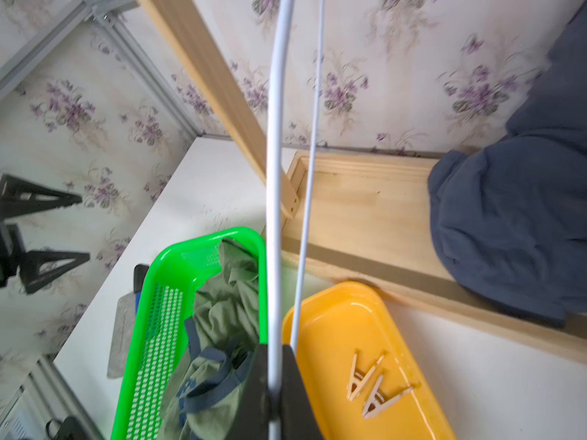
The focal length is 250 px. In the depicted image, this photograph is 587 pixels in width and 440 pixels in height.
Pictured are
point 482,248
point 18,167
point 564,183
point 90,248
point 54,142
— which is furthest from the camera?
point 90,248

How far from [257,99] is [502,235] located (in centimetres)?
54.5

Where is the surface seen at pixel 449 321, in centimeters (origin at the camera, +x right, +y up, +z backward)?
(22.9, -14.1, -38.8)

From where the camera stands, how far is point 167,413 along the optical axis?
32.9cm

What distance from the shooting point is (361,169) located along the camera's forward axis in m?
0.527

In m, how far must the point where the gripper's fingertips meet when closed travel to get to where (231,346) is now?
0.342

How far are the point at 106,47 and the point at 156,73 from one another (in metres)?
0.118

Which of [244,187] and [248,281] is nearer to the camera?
[248,281]

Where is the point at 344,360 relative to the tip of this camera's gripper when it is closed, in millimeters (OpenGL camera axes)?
(85, -156, -303)

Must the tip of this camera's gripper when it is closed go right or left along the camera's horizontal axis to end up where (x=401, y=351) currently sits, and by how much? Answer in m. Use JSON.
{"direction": "right", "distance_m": 0.154}

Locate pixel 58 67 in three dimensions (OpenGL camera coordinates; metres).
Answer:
(-0.532, 0.320, -0.509)

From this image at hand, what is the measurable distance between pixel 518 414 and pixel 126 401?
1.789 ft

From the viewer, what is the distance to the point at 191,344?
0.409 meters

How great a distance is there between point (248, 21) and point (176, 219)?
0.471 m

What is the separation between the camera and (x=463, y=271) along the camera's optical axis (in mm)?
393

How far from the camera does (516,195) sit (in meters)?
0.369

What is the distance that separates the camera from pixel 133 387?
38.7 cm

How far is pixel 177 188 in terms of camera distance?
0.724 m

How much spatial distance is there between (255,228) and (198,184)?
0.850 ft

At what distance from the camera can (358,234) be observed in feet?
1.595

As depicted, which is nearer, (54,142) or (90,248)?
(54,142)

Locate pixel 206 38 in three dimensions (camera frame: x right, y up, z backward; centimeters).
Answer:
(-9.6, 18.4, -26.0)

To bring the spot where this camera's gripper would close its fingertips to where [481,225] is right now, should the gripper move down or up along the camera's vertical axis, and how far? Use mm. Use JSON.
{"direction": "up", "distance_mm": 43}

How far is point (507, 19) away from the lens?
337 mm

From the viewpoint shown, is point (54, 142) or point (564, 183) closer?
point (564, 183)

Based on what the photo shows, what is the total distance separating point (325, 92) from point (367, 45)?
121mm

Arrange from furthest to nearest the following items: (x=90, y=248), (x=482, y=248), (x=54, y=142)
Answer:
(x=90, y=248), (x=54, y=142), (x=482, y=248)
